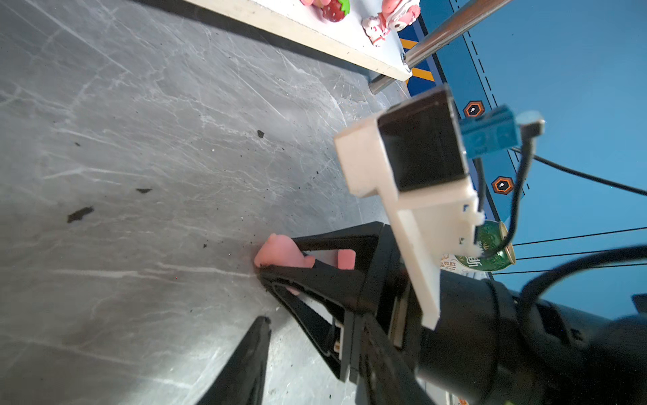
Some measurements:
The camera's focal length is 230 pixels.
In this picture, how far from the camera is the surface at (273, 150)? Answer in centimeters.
21.3 centimeters or so.
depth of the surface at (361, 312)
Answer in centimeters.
10.6 centimeters or so.
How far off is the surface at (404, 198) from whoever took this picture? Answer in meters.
Around 0.090 meters.
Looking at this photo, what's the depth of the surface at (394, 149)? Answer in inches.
Approximately 3.3 inches.
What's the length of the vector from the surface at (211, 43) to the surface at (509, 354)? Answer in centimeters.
About 27.5 centimeters.
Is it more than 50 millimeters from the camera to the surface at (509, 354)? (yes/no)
yes
